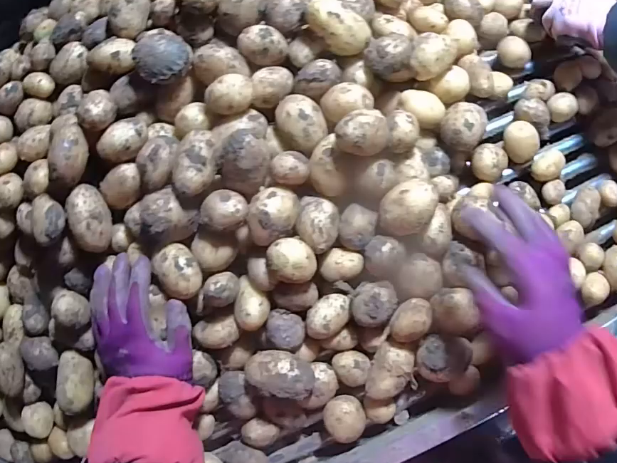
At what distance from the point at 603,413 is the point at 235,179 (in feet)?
1.211

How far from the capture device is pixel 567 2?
0.393 m

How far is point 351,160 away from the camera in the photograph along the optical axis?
17.16 inches

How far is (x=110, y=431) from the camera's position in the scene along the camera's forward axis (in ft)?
1.184

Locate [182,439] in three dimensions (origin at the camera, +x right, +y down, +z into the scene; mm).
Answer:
(-125, 192, 374)

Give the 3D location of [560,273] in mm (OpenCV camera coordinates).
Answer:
(194, 28, 299)

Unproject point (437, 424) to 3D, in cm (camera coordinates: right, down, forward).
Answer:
(13.3, 20.0, 41.1)

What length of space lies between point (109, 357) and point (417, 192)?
0.351m

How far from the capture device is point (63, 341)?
459mm

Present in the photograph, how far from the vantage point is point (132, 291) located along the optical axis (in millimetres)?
408

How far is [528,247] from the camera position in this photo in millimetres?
316

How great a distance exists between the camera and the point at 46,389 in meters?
0.498

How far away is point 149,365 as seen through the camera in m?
0.413

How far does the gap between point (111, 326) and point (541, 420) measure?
1.328 ft

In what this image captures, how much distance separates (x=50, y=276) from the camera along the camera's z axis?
44.7cm

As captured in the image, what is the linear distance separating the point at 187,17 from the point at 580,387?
0.500 meters
